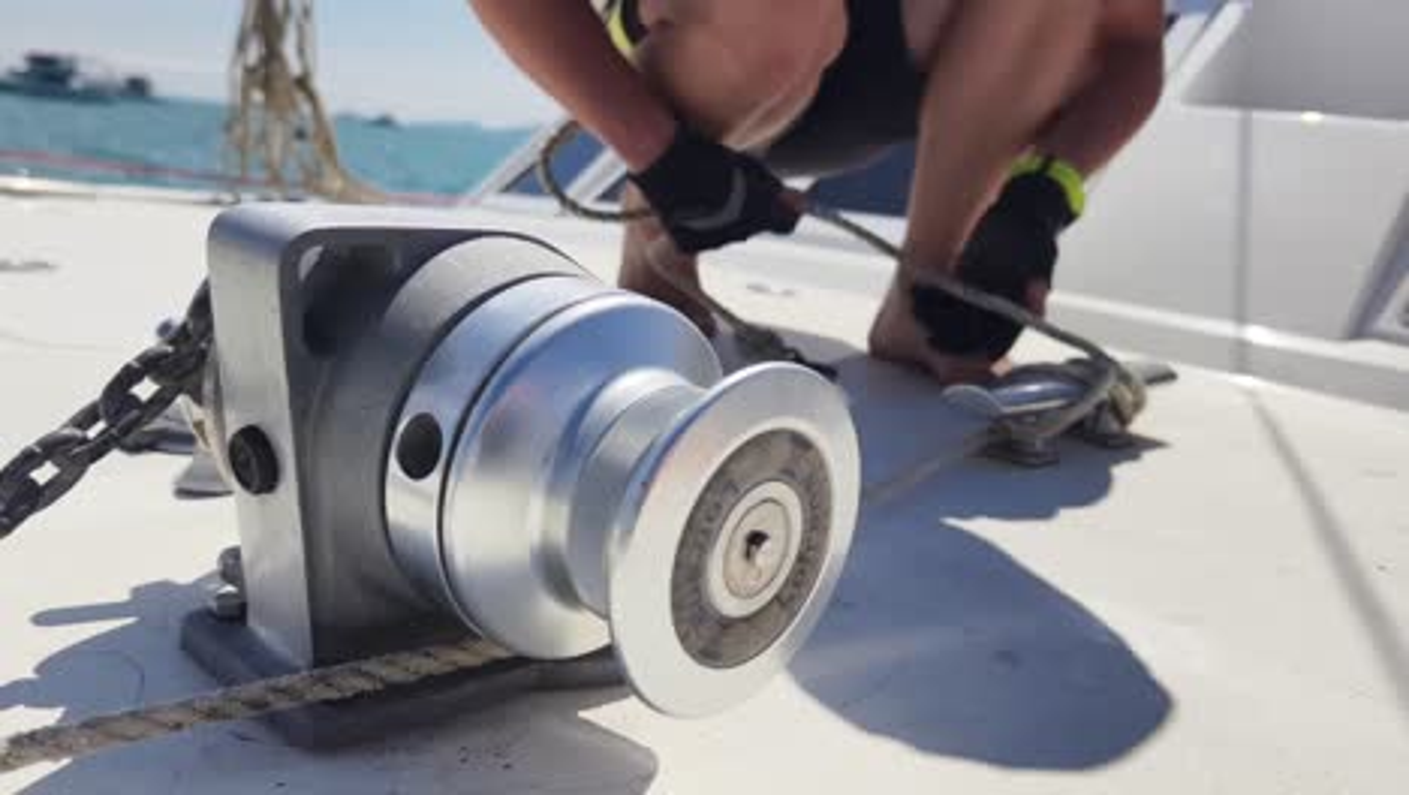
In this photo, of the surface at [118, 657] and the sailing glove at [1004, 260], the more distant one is the sailing glove at [1004, 260].
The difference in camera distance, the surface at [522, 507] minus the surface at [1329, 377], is -29.8 in.
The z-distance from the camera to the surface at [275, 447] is 38.0 in.
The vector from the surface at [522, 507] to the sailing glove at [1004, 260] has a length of 27.1 in.
